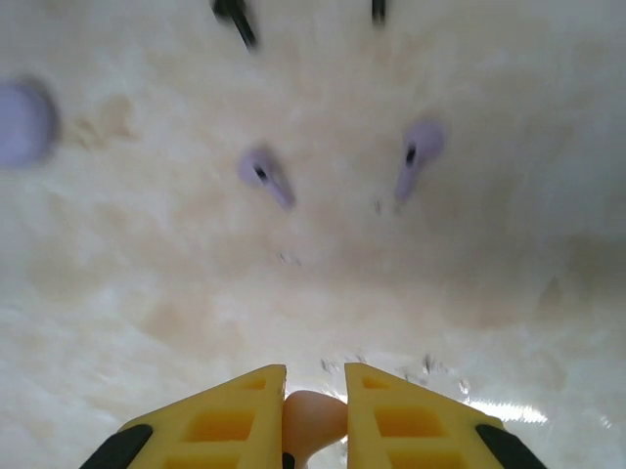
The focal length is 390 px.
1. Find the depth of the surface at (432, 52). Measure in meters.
Close to 0.164 m.
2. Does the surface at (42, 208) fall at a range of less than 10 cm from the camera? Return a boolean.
False
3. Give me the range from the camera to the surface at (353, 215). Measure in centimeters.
Somewhere near 17.4 cm.
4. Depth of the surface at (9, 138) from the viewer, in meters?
That's 0.208 m.
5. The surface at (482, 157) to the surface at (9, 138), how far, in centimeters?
About 24.3 cm, straight-line.
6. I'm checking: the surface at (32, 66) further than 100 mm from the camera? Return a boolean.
True
